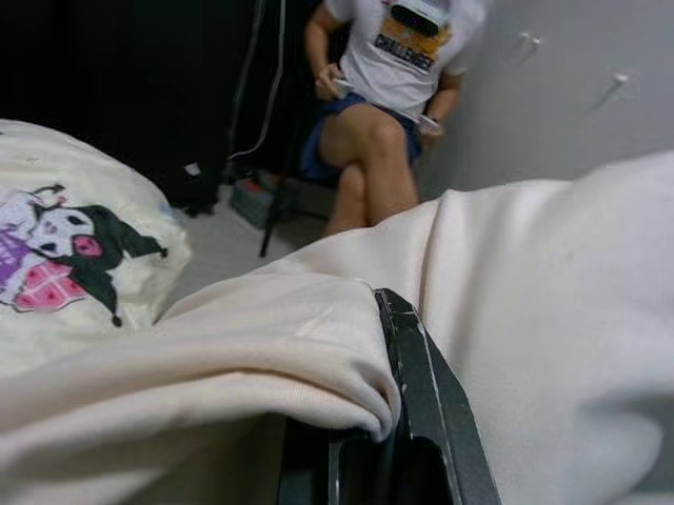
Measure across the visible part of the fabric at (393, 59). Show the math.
Actual size ≈ 39.6 cm
Edges: (341, 59), (470, 59)
Apparent size = 470 - 341 = 129 px
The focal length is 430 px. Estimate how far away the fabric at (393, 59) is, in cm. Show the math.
Distance = focal length * actual size / apparent size = 430 * 39.6 / 129 = 132.0 cm
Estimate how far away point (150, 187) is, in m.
0.802
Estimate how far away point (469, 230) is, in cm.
13.4
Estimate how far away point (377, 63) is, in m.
1.214
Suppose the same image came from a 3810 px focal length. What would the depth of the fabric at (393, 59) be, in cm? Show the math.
Distance = focal length * actual size / apparent size = 3810 * 39.6 / 129 = 1169.6 cm
